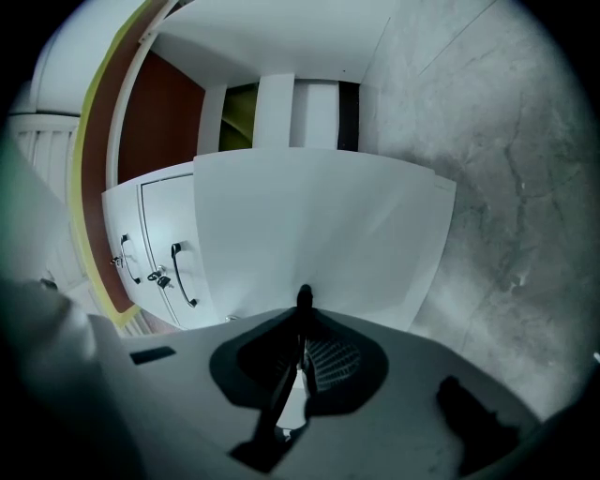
viewer distance to the spot at (x=280, y=140) (m) = 0.475
range to the spot at (x=186, y=217) (m) = 0.153
the spot at (x=172, y=226) camera distance (m) = 0.159
sensor-to-spot at (x=175, y=292) distance (m) = 0.198
the spot at (x=395, y=126) camera depth (m) = 0.242
proximity winner the spot at (x=184, y=206) vs the spot at (x=412, y=146) = spot at (x=184, y=206)
